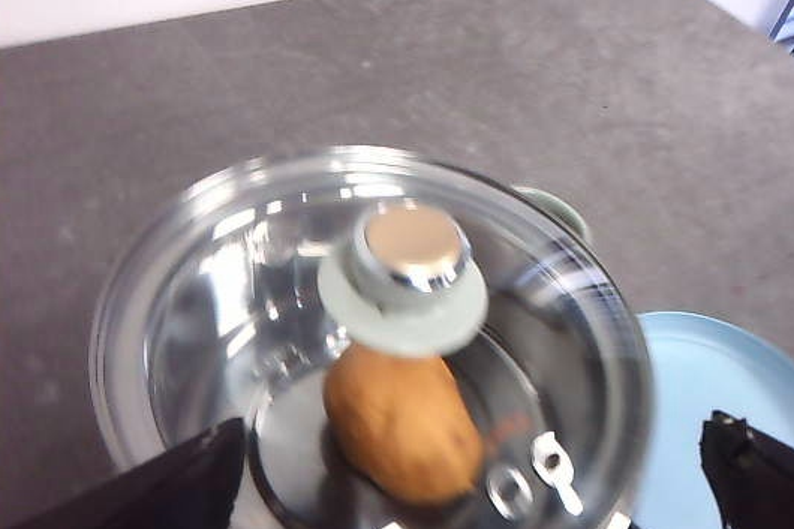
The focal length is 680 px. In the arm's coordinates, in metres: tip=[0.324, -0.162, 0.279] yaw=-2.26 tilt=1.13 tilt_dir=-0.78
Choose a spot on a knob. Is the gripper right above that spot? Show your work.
Knob: at (412, 263)
Spot straight below the gripper: below the picture
Error right in the picture ≈ -0.012 m
Error up in the picture ≈ 0.120 m
Picture right, in the arm's axes = (cos(yaw), sin(yaw)) = (cos(-2.26), sin(-2.26)) = (-0.636, -0.772)
Picture up, in the arm's axes = (-sin(yaw), cos(yaw)) = (0.772, -0.636)
Move = error right * picture right + error up * picture up = -0.012 * (-0.636, -0.772) + 0.120 * (0.772, -0.636) = (0.100, -0.067) m
Target = tip + move = (0.324, -0.162) + (0.100, -0.067) = (0.424, -0.229) m
Distance to move = sqrt(0.100^2 + (-0.067)^2) = 0.120 m
Lined up (within 0.02 m)? 0.120 >= 0.02, so no
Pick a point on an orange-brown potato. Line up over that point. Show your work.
Orange-brown potato: at (403, 420)
Spot straight below the gripper: below the picture
Error right in the picture ≈ -0.005 m
Error up in the picture ≈ 0.107 m
Picture right, in the arm's axes = (cos(yaw), sin(yaw)) = (cos(-2.26), sin(-2.26)) = (-0.636, -0.772)
Picture up, in the arm's axes = (-sin(yaw), cos(yaw)) = (0.772, -0.636)
Move = error right * picture right + error up * picture up = -0.005 * (-0.636, -0.772) + 0.107 * (0.772, -0.636) = (0.086, -0.064) m
Target = tip + move = (0.324, -0.162) + (0.086, -0.064) = (0.410, -0.226) m
Distance to move = sqrt(0.086^2 + (-0.064)^2) = 0.107 m
Lined up before moving (within 0.02 m)? 0.107 >= 0.02, so no
